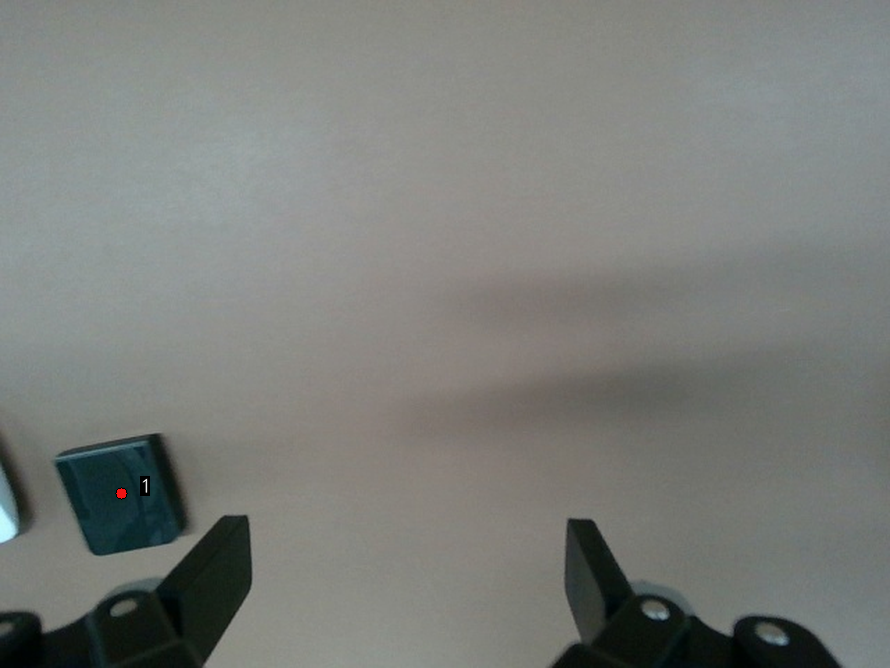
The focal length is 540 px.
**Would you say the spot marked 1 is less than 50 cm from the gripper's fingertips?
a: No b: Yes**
b

